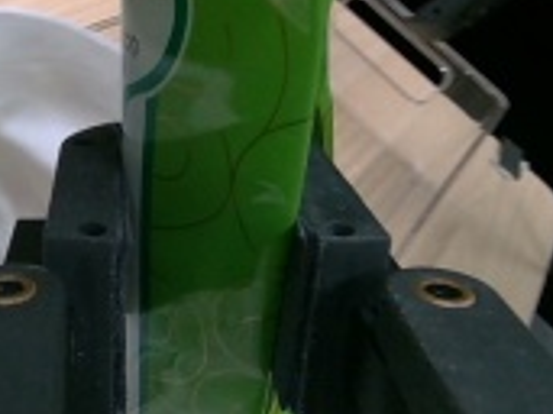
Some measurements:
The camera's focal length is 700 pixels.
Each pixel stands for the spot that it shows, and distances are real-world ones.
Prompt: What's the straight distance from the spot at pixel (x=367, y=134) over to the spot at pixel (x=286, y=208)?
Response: About 42.2 cm, straight-line.

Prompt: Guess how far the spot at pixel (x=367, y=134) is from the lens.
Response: The depth is 50.1 cm.

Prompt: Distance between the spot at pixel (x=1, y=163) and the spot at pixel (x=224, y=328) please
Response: Straight line: 18.6 cm.

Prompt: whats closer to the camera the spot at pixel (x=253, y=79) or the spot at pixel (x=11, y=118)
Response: Pretty sure it's the spot at pixel (x=253, y=79).

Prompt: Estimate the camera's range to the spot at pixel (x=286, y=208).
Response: That's 8.6 cm.

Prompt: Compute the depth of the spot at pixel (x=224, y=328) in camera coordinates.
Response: I'd estimate 9.2 cm.

